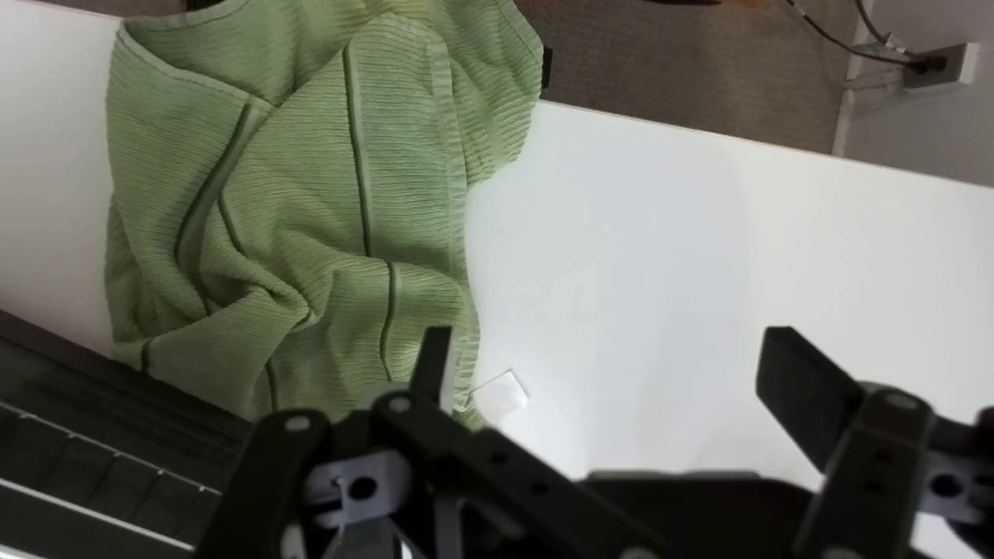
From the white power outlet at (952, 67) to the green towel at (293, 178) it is 1.322m.
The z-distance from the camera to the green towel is 0.366m.
